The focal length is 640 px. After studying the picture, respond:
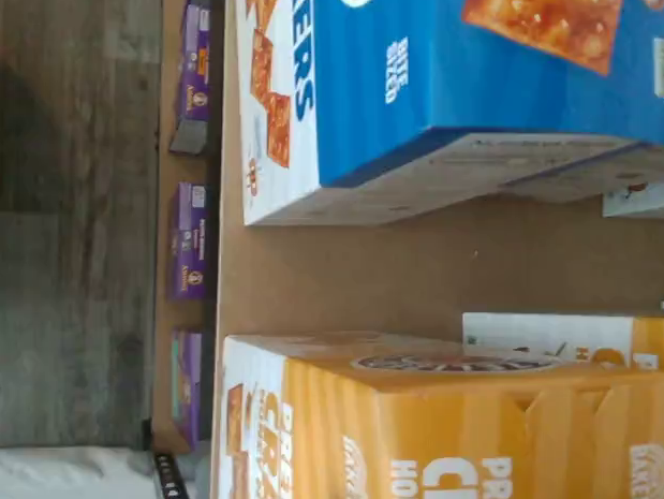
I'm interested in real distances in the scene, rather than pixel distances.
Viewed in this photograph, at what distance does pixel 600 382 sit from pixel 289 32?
0.164m

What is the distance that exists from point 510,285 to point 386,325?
8.2cm

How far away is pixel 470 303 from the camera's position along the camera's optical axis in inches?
14.61

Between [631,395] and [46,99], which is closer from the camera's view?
[631,395]

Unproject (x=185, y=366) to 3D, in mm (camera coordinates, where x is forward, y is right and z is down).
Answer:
(805, -183, 145)

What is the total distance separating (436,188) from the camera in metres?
0.217

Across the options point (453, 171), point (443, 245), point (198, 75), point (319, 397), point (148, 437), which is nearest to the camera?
point (319, 397)

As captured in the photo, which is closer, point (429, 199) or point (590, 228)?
point (429, 199)

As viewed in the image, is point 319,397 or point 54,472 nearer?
point 319,397

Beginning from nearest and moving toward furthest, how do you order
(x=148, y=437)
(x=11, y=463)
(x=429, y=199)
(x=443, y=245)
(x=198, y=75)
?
(x=429, y=199) → (x=443, y=245) → (x=198, y=75) → (x=11, y=463) → (x=148, y=437)

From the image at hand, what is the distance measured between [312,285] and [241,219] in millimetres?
51

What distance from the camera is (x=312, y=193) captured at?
22.0 centimetres

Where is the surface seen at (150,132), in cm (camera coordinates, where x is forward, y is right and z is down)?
(103.1, -28.5, -18.4)

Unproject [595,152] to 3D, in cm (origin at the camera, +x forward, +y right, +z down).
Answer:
(16.0, 6.5, -2.4)

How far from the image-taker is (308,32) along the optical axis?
21.4 centimetres

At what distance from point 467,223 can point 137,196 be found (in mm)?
751

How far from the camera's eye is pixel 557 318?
284 millimetres

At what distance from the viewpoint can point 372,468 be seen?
0.125m

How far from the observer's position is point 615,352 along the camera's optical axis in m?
0.247

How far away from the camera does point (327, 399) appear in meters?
0.152

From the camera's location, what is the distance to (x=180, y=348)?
83.8 cm

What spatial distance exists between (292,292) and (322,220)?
1.84 inches
